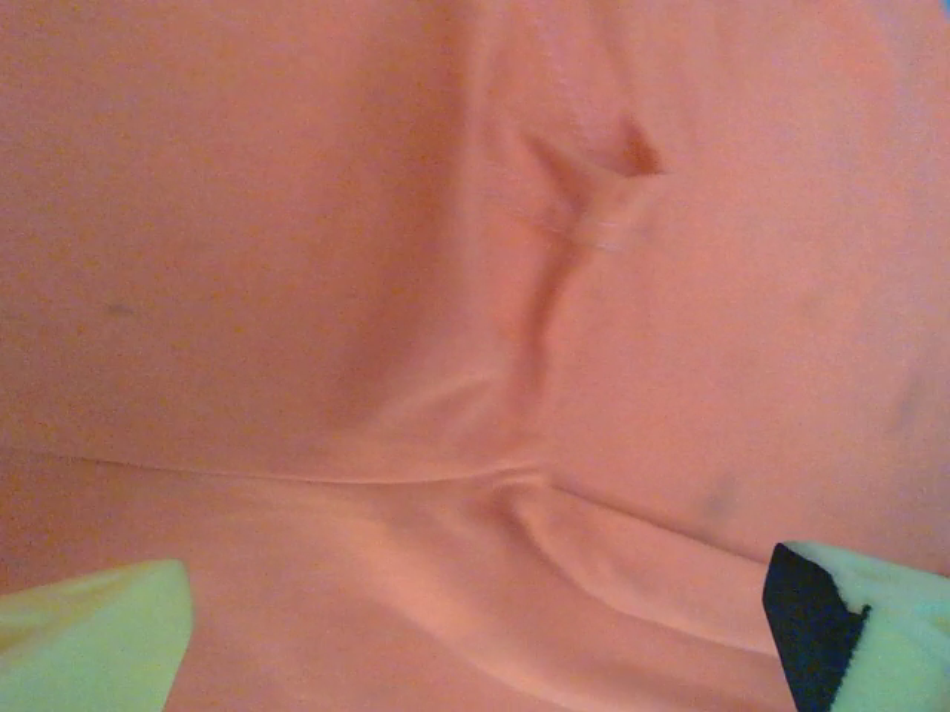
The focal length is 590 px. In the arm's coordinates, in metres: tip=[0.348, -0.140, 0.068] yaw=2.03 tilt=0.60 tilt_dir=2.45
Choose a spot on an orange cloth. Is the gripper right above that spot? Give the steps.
Orange cloth: pixel (466, 327)
Going straight down, the gripper lands at: (350, 456)
Offset right in the image ≈ 0.033 m
Offset up in the image ≈ 0.029 m
Image right, in the arm's axes = (cos(yaw), sin(yaw)) = (cos(2.03), sin(2.03)) = (-0.443, 0.896)
Image up, in the arm's axes = (-sin(yaw), cos(yaw)) = (-0.896, -0.443)
Move = offset right × image right + offset up × image up = 0.033 × (-0.443, 0.896) + 0.029 × (-0.896, -0.443) = (-0.041, 0.017) m
Goal = tip + move = (0.348, -0.140) + (-0.041, 0.017) = (0.307, -0.123) m
Distance to move = √((-0.041)² + 0.017²) = 0.044 m
Lined up (within 0.02 m)? 0.044 ≥ 0.02, so no
